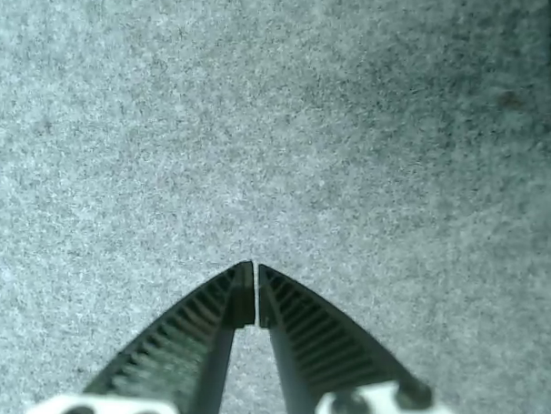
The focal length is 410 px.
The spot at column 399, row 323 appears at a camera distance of 21.9 cm.
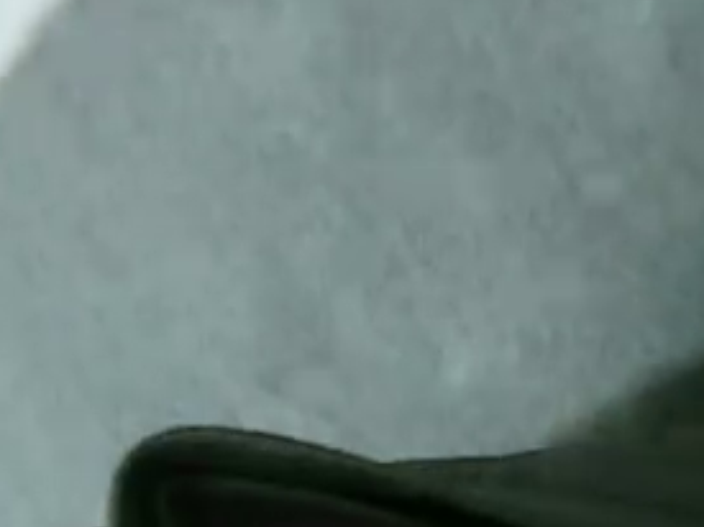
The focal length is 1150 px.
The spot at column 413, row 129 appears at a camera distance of 35.8 cm.
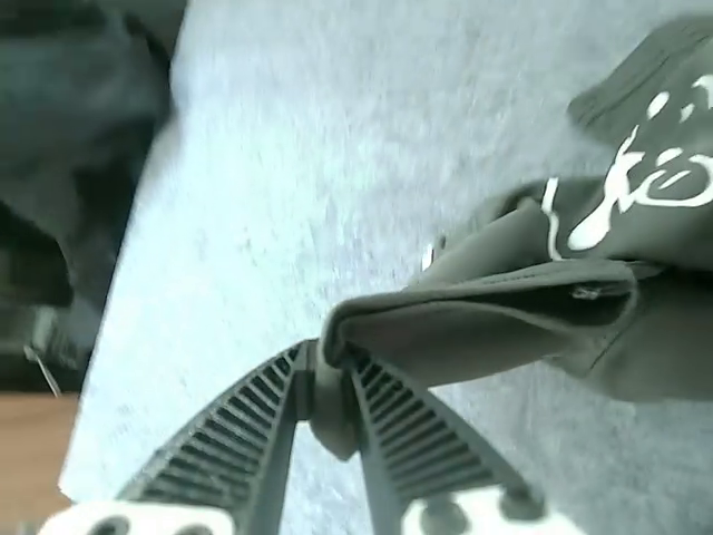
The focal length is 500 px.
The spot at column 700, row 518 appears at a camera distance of 23.4 cm.
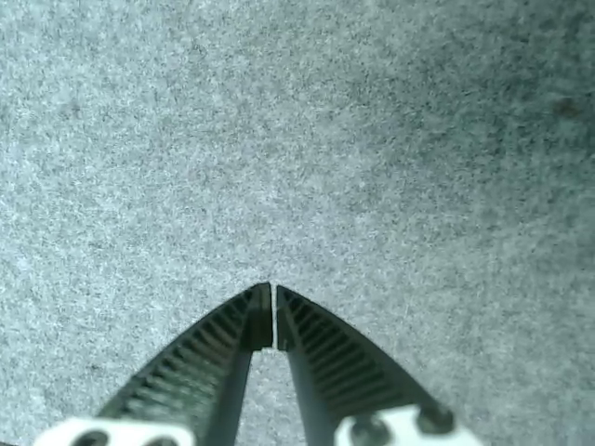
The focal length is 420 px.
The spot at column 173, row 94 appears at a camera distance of 22.5 cm.
